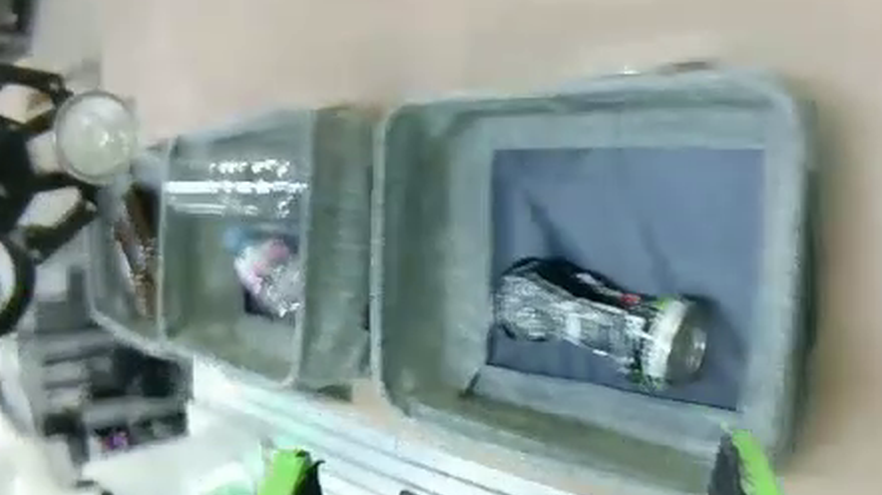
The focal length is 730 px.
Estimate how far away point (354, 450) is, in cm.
89.8
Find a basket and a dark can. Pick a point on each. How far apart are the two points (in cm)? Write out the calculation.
Basket: at (428, 254), depth ≈ 54.0 cm
Dark can: at (601, 320), depth ≈ 43.2 cm
Difference in the image plane ≈ 12.2 cm
Depth difference = 54.0 - 43.2 = 10.8 cm
Total distance = sqrt(difference in the image plane^2 + depth difference^2) = sqrt(12.2^2 + 10.8^2) = 16.3 cm
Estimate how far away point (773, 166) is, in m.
0.393
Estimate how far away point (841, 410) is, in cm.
38.8
